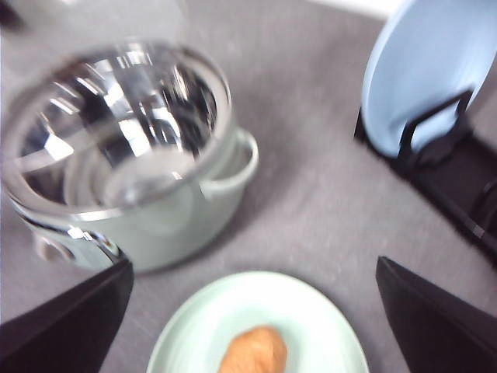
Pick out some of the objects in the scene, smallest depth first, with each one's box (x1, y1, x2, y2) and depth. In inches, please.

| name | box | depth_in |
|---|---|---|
| brown bread roll | [218, 326, 287, 373] | 11.8 |
| light green plate | [147, 272, 369, 373] | 13.6 |
| light blue plate | [361, 0, 497, 157] | 16.2 |
| black dish rack | [354, 89, 497, 263] | 17.4 |
| metal bowl | [2, 42, 231, 214] | 18.3 |

